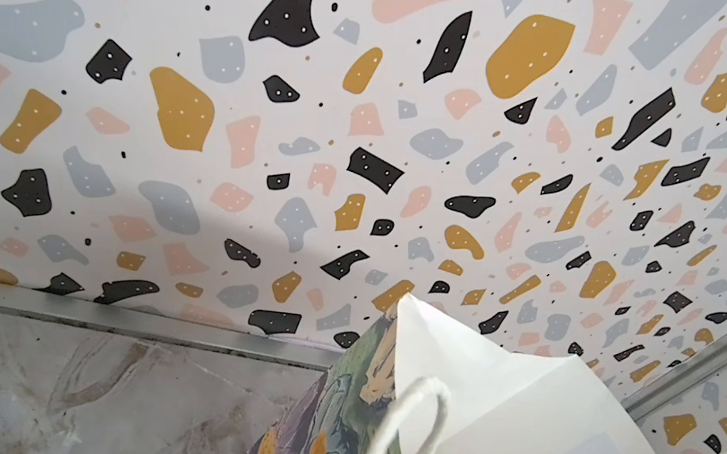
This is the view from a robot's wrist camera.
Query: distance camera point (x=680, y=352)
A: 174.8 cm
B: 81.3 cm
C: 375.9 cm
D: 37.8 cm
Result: B: 81.3 cm
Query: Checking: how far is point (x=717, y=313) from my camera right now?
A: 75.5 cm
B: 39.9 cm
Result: A: 75.5 cm
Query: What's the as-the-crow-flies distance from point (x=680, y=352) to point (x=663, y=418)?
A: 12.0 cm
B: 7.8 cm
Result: A: 12.0 cm
